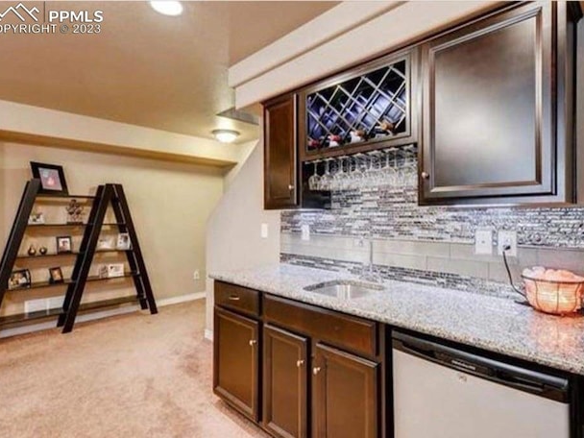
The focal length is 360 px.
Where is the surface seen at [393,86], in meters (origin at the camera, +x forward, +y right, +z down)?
(2.00, 0.56, -0.73)

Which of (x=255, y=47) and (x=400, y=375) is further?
(x=255, y=47)

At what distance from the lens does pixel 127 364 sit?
3.13 meters

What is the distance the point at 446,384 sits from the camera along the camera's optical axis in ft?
4.36

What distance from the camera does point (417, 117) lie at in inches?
69.5

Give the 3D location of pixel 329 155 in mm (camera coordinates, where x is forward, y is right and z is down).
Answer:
(2175, 229, -386)

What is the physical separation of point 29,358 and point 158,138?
277cm

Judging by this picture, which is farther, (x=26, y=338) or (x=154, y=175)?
(x=154, y=175)

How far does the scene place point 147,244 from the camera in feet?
16.8

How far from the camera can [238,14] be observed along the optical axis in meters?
2.13

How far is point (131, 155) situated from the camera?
4.86 m

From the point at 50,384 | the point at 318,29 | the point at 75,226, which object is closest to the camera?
the point at 318,29

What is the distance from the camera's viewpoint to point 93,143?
414 cm

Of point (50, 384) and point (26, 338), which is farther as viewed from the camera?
point (26, 338)

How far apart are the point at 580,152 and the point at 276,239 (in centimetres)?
207

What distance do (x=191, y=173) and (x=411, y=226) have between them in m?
4.24

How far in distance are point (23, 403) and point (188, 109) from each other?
2.89m

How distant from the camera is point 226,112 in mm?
3912

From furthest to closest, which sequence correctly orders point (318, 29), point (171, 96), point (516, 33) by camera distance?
point (171, 96) > point (318, 29) > point (516, 33)

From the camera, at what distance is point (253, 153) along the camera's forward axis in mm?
3197

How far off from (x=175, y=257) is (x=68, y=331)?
174cm

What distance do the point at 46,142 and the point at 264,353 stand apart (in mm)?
3663

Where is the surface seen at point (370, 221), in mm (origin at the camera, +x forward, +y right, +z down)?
(2339, 508, 16)
